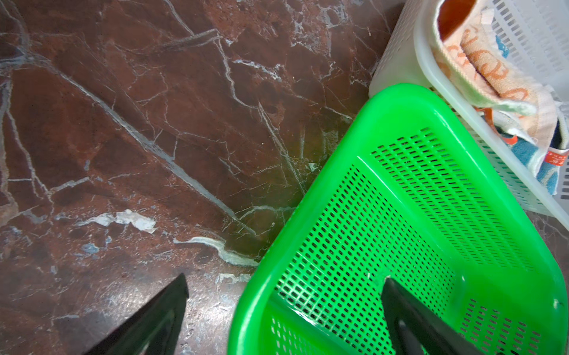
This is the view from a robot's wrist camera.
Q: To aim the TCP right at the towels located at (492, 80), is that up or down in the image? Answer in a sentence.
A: In the camera picture, the jaws need to travel toward the towels located at (492, 80) by going up.
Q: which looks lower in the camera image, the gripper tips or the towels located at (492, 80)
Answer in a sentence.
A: In the camera image, the gripper tips appear lower than the towels located at (492, 80).
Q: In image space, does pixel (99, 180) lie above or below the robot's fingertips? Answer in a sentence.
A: Pixel (99, 180) appears above the robot's fingertips in the picture.
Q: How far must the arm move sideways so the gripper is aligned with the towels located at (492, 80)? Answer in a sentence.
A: The TCP must translate sideways to align with the towels located at (492, 80), by 28.0 centimetres to the right.
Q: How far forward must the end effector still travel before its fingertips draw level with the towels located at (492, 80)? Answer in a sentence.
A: The towels located at (492, 80) lie ahead of the gripper tips, along the gripper axis, by 22.5 centimetres.
